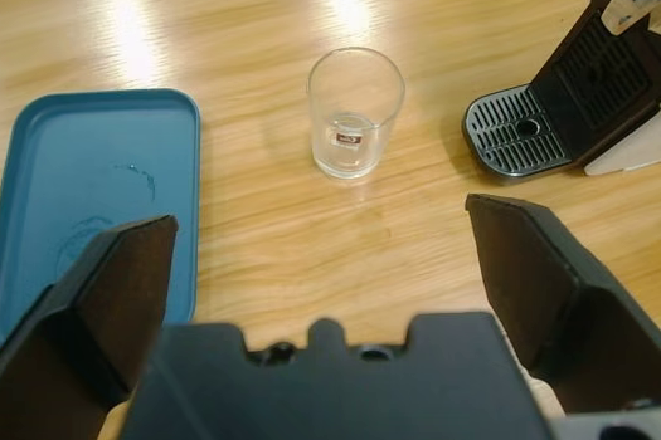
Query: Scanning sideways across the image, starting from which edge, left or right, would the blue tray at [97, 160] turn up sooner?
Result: left
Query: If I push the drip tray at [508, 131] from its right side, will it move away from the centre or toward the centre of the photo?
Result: toward the centre
